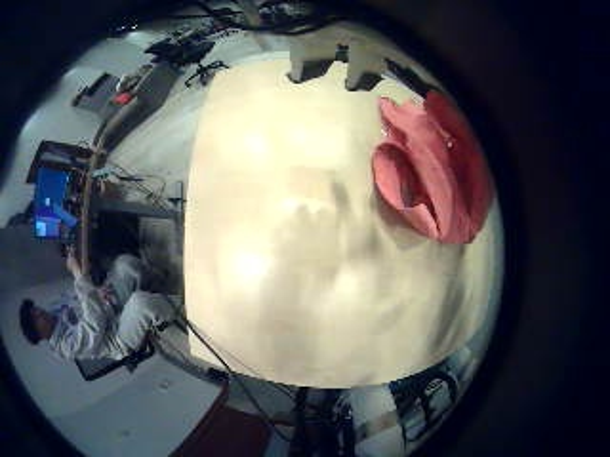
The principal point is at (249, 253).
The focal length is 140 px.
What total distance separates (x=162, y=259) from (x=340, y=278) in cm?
146.6

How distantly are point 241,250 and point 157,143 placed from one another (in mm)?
2187

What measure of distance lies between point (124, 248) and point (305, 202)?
176.9 centimetres

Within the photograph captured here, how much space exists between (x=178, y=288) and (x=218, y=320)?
1.14 meters

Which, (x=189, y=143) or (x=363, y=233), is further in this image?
(x=189, y=143)

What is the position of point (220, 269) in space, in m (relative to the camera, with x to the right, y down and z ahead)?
(-0.048, 0.026, 0.230)

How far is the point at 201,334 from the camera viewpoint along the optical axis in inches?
10.05

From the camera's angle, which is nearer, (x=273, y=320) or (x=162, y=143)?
(x=273, y=320)

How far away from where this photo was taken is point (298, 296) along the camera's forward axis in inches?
7.55

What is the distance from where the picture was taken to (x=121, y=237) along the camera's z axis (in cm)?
118.1

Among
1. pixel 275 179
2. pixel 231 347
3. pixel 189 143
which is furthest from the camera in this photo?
pixel 189 143

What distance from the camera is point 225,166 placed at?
216 millimetres

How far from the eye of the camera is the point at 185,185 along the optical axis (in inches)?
47.01

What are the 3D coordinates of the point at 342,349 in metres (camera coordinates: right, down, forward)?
(0.147, 0.152, 0.172)

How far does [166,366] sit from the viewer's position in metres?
1.24

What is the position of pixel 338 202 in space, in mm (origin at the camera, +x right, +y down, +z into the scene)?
(120, -68, 166)

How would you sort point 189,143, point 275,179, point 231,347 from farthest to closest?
point 189,143 → point 231,347 → point 275,179

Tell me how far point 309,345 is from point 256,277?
140mm

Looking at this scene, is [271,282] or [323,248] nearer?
[323,248]

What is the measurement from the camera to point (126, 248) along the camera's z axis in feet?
4.11

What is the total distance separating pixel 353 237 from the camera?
16.3 cm

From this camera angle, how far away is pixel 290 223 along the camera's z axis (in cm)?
19.0

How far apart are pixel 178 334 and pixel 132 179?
162.2 centimetres
